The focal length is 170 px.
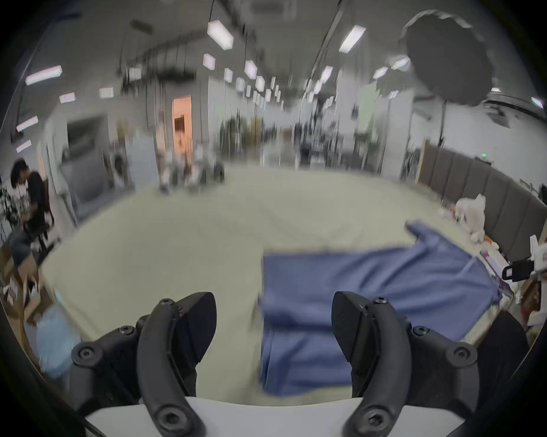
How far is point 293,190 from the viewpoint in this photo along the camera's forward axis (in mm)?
712

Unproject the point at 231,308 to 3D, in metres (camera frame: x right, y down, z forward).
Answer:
(-0.070, 0.149, 0.246)

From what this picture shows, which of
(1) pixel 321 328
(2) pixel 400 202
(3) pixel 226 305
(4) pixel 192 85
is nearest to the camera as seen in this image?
(1) pixel 321 328

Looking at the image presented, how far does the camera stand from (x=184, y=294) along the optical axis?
25.9 cm

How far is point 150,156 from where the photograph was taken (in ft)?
6.462

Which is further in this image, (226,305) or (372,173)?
(372,173)

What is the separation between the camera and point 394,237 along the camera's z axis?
41.6 cm

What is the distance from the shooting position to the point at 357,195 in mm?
699

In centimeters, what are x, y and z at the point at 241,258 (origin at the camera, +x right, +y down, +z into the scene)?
(-6.9, 8.6, 35.1)

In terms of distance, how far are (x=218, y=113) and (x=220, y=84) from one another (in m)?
1.436

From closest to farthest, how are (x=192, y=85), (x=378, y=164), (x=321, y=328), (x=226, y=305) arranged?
(x=321, y=328) → (x=226, y=305) → (x=378, y=164) → (x=192, y=85)

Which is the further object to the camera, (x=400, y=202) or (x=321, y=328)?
(x=400, y=202)

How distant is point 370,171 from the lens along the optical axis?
344.5 centimetres

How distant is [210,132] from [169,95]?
2.806m

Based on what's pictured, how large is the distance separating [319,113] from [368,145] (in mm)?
1500

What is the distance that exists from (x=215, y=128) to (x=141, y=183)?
17.345ft

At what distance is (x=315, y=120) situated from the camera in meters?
3.577

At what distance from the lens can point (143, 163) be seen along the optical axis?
187.6 cm

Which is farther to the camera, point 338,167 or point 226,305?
point 338,167

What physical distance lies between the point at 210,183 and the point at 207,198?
0.693 feet

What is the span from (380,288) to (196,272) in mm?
367

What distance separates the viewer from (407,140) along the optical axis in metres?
1.974

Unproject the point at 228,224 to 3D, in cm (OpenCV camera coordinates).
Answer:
(-12.8, 1.8, 46.4)
